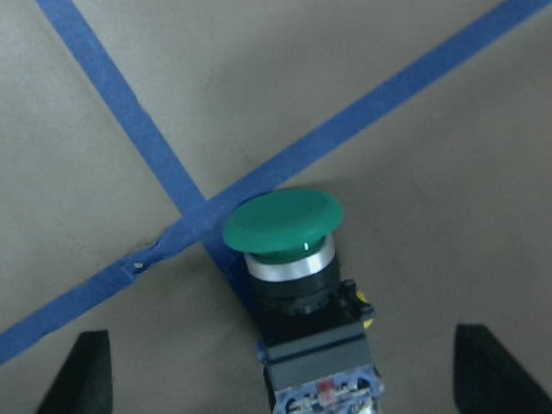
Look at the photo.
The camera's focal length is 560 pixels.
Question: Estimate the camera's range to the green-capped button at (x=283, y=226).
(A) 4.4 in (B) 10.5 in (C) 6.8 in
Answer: (C) 6.8 in

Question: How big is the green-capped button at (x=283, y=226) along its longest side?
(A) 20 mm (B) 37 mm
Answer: (B) 37 mm

